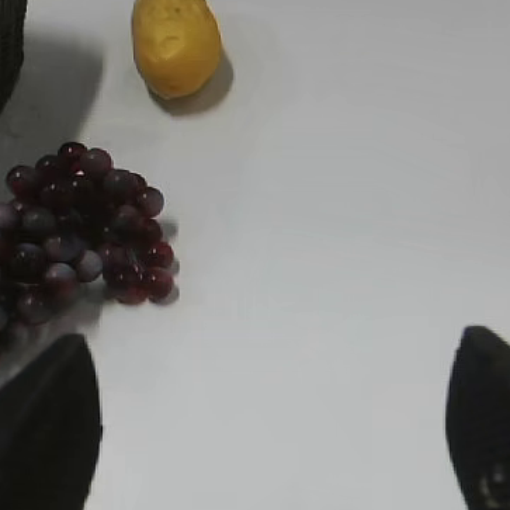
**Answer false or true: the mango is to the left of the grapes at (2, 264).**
false

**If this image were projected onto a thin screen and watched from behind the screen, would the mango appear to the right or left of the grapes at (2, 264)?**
left

